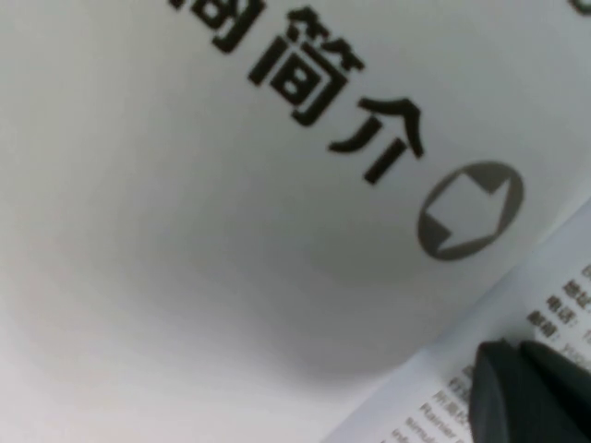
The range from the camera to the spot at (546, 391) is 93 mm.
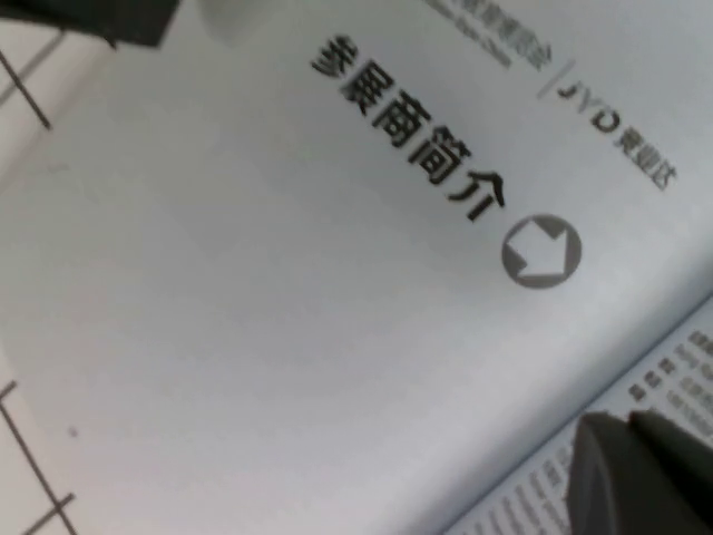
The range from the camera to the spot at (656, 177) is 198 mm.
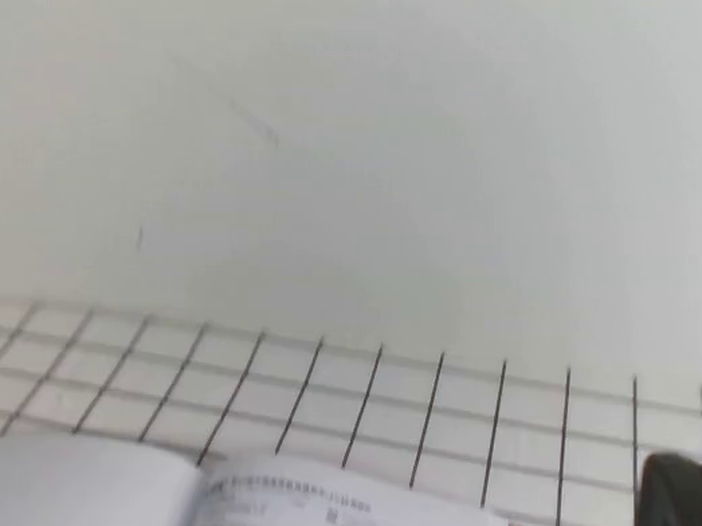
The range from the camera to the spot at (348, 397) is 603 mm.
